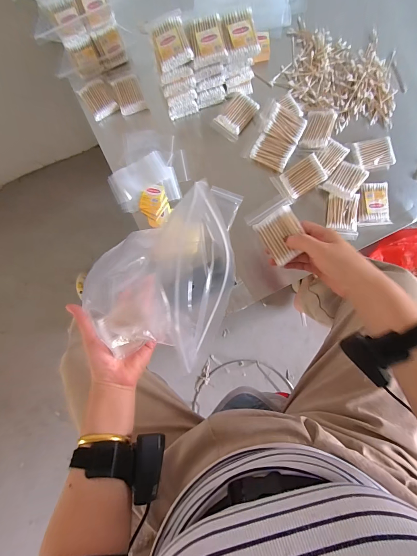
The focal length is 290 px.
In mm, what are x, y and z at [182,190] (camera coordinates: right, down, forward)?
(-51, -172, 569)

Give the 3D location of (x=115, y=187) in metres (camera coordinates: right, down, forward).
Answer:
(-0.185, -0.180, 0.576)

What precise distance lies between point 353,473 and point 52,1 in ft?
2.599

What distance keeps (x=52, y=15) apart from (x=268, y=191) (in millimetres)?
467

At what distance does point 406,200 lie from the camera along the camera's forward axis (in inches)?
22.25

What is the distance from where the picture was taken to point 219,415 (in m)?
0.436

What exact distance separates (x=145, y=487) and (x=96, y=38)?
2.407 ft

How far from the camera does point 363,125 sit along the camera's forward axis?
0.572 m

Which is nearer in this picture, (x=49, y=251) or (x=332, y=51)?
(x=332, y=51)

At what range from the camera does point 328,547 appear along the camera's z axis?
6.60 inches

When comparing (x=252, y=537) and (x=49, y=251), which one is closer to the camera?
(x=252, y=537)

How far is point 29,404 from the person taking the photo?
0.968 meters

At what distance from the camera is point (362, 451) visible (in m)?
0.383

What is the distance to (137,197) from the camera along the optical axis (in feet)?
1.879

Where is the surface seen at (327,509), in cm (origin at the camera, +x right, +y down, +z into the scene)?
(7.8, 15.2, 18.6)

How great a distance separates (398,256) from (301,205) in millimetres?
537

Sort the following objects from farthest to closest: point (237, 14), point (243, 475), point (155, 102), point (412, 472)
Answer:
point (155, 102) → point (237, 14) → point (412, 472) → point (243, 475)

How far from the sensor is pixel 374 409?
0.411 metres

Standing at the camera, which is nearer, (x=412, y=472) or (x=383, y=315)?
(x=383, y=315)

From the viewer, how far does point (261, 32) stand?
0.582m

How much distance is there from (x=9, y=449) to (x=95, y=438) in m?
0.868

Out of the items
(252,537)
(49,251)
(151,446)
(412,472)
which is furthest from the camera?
(49,251)

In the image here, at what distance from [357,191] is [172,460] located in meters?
0.552
